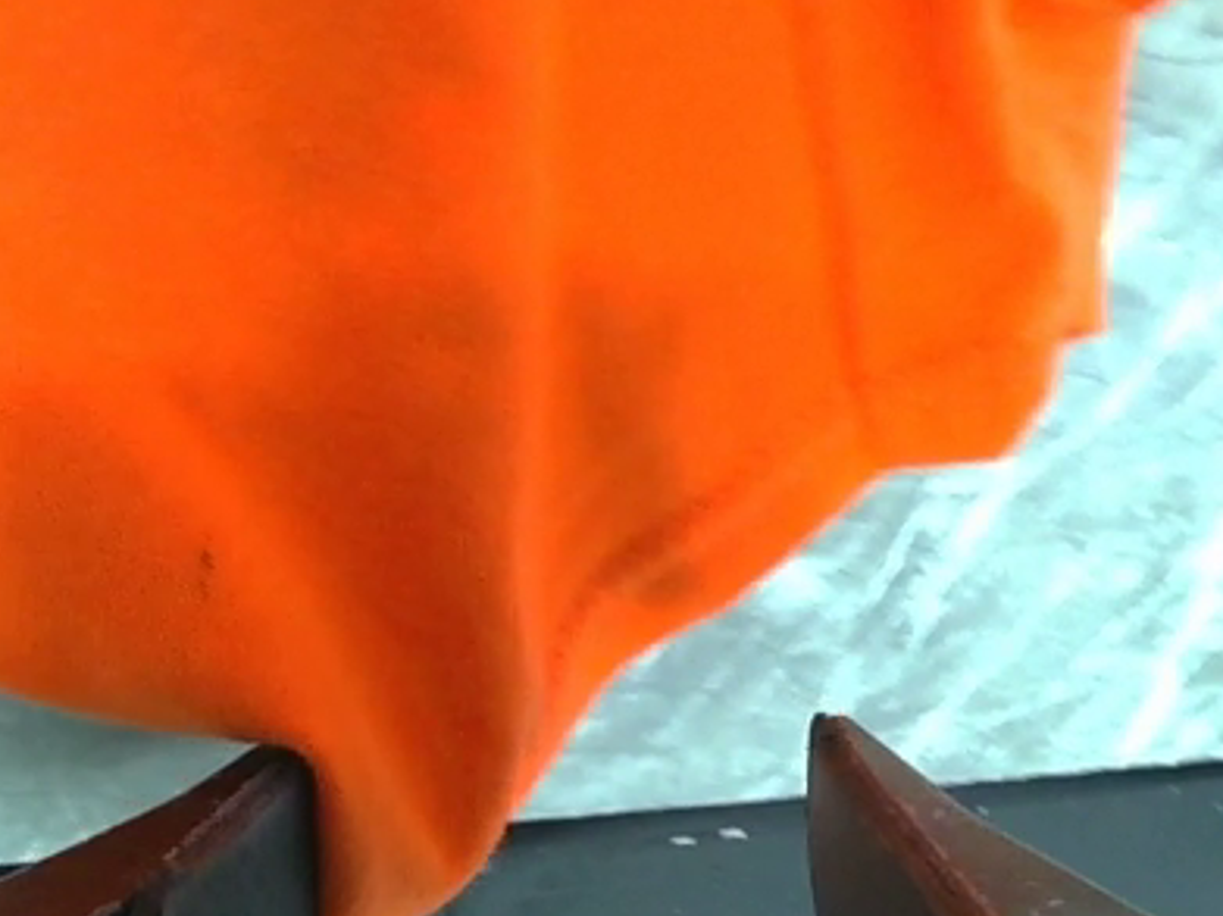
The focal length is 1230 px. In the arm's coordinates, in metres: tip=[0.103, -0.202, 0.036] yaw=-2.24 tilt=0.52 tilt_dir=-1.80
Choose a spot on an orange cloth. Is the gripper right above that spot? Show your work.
Orange cloth: at (295, 286)
Where the gripper would land: (535, 661)
Offset right in the picture: about -0.020 m
Offset up in the picture: about 0.052 m
Picture right, in the arm's axes = (cos(yaw), sin(yaw)) = (cos(-2.24), sin(-2.24)) = (-0.620, -0.784)
Picture up, in the arm's axes = (-sin(yaw), cos(yaw)) = (0.784, -0.620)
Move = offset right * picture right + offset up * picture up = -0.020 * (-0.620, -0.784) + 0.052 * (0.784, -0.620) = (0.053, -0.017) m
Target = tip + move = (0.103, -0.202) + (0.053, -0.017) = (0.156, -0.219) m
Length of the move = sqrt(0.053^2 + (-0.017)^2) = 0.056 m
Lined up (within 0.02 m)? 0.056 >= 0.02, so no
